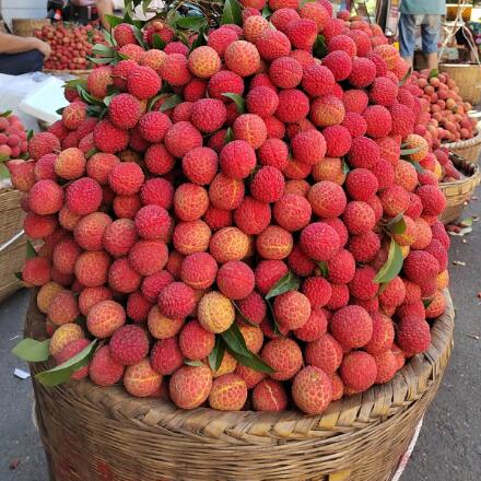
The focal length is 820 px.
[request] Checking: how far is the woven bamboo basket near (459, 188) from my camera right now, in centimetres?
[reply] 328 cm
